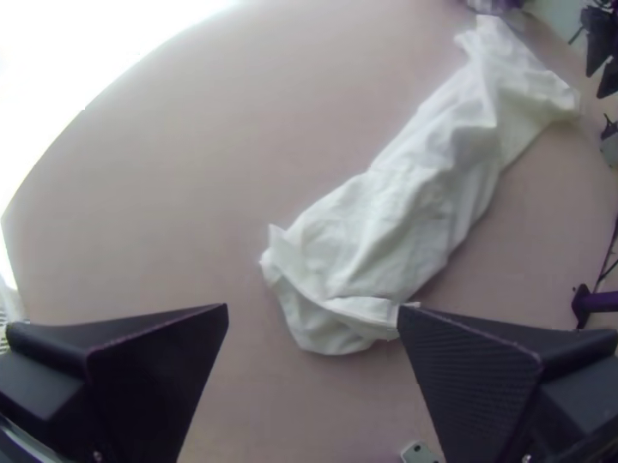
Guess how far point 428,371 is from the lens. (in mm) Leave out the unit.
84
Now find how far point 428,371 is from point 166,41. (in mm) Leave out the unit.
539
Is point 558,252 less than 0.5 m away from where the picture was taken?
Yes.
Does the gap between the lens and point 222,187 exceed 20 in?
No.
